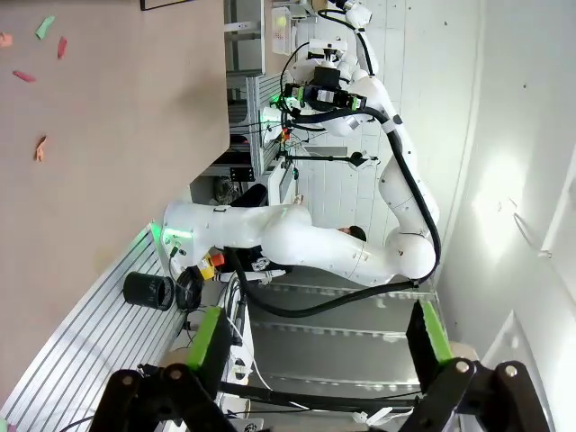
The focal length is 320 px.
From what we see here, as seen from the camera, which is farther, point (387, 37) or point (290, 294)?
point (290, 294)

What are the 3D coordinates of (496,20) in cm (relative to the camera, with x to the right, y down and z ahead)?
(192.4, -199.3, 219.0)

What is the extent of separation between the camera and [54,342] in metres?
0.444

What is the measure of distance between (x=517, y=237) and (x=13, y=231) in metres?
2.754

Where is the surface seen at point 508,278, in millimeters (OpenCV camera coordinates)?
(1709, 388, 2187)

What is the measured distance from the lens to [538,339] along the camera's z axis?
65.18 inches

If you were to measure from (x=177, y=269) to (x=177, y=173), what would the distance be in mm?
284

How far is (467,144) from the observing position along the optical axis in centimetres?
302.3

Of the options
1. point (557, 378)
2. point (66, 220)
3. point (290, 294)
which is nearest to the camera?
point (66, 220)

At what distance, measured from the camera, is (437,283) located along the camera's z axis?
144.54 inches

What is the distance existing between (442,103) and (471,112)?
1.079 ft

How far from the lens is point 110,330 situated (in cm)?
61.8

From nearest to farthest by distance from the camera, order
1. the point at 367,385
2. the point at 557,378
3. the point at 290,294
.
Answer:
the point at 557,378, the point at 367,385, the point at 290,294

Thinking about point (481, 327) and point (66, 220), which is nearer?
point (66, 220)

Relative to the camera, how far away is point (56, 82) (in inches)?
11.57

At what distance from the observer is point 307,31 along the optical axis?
269.1 centimetres

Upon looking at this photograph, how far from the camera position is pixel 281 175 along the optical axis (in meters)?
2.104

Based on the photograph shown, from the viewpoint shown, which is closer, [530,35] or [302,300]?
[530,35]

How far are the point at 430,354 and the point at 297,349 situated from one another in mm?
2914

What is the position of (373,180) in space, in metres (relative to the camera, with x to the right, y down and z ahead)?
(0.875, -0.541, 3.446)

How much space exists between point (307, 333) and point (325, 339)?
0.602 feet

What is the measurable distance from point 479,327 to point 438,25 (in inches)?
114.64

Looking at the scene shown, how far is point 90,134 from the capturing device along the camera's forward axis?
380 mm
